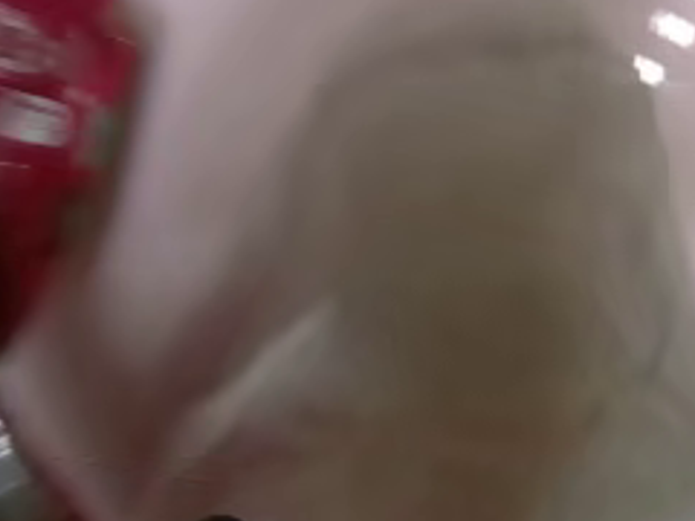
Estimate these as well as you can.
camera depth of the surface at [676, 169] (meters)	0.136
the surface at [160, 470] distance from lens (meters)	0.158
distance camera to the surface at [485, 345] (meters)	0.148
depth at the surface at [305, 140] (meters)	0.147
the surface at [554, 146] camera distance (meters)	0.140
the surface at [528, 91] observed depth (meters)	0.139
